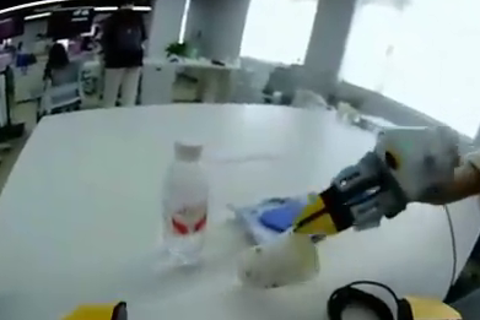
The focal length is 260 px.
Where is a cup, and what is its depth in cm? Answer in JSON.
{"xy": [278, 261], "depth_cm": 29.4}
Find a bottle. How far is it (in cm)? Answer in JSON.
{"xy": [185, 205], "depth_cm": 29.8}
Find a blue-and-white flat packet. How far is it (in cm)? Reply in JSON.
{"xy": [275, 213], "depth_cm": 48.8}
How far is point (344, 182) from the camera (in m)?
0.291
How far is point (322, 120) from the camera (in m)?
1.318
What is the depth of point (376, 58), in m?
2.366
